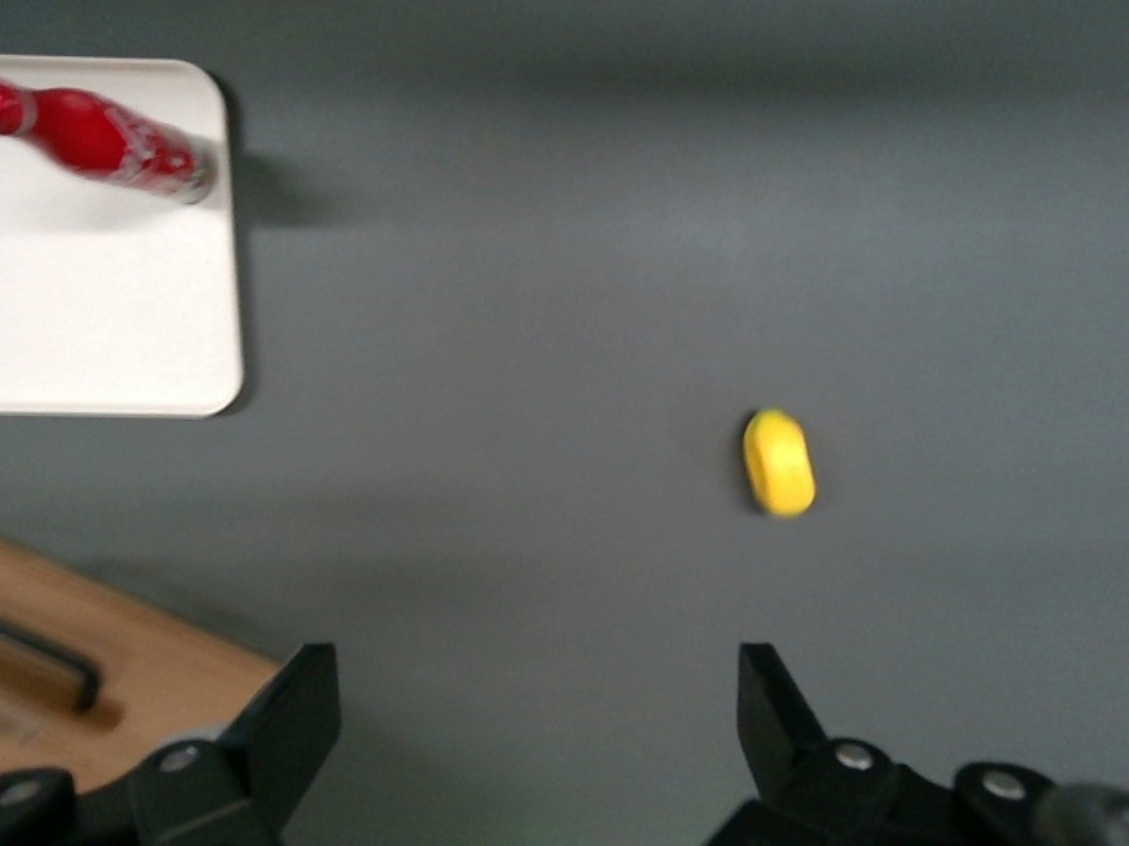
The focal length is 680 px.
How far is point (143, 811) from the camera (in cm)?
8.5
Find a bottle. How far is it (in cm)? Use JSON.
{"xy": [103, 140], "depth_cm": 39.7}
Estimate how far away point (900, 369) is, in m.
0.551
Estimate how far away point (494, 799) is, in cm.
61.2
